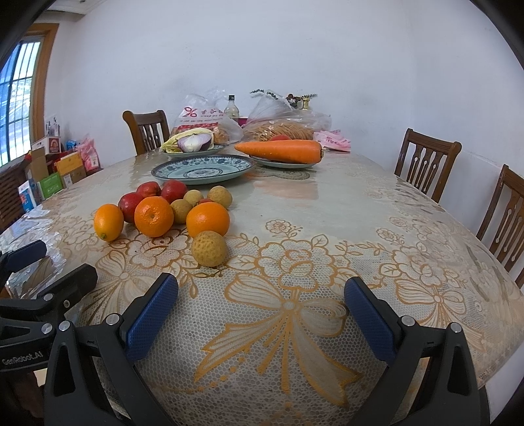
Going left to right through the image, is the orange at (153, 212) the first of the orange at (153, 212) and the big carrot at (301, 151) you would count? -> yes
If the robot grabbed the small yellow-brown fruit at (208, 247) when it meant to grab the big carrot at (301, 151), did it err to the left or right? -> left
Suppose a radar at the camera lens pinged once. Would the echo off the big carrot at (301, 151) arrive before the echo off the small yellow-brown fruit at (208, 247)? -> no
